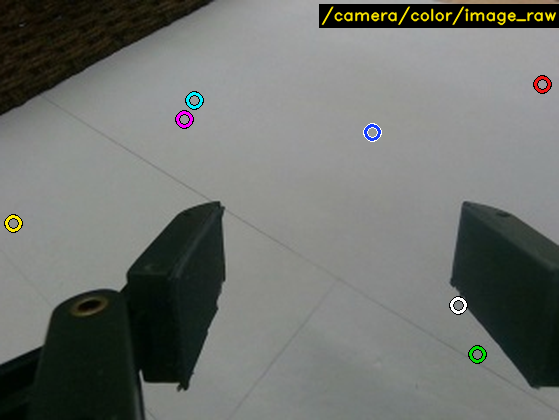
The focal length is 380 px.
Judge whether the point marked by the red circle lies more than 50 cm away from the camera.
No

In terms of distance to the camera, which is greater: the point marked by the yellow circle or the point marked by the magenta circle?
The point marked by the magenta circle

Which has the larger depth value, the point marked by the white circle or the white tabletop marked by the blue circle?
The white tabletop marked by the blue circle

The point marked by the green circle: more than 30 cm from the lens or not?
No

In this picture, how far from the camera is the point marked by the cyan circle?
28.9 cm

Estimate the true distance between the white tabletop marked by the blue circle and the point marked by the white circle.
12.3 cm

